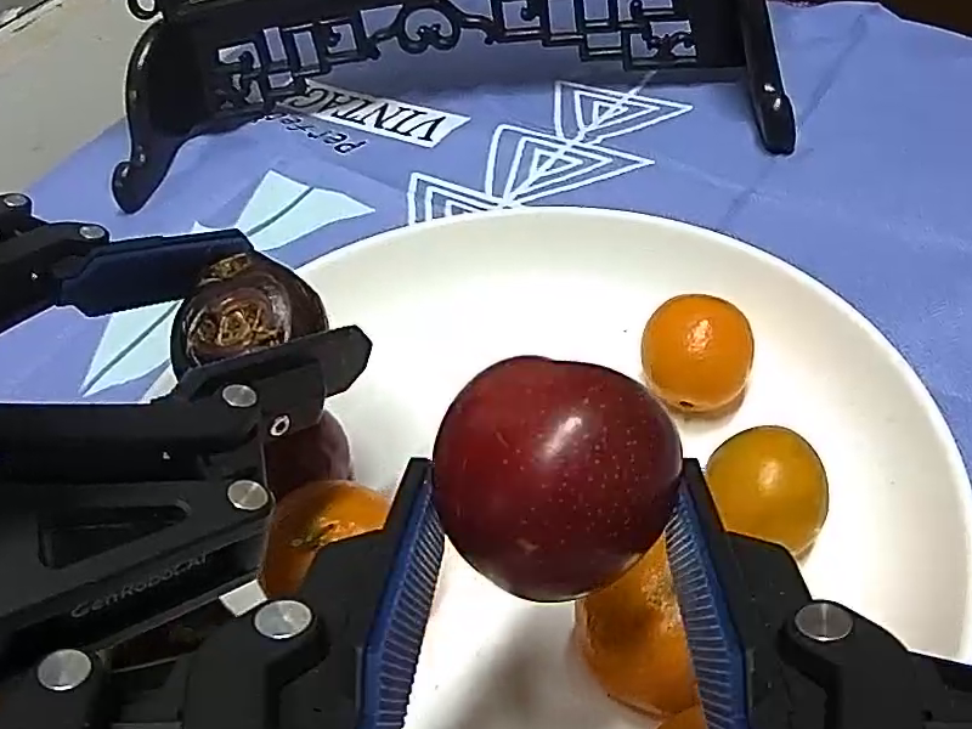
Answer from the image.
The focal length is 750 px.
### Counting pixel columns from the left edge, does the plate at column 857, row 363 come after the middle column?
yes

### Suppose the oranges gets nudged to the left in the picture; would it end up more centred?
yes

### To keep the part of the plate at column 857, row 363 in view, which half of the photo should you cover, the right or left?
left

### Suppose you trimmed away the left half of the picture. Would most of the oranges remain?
yes

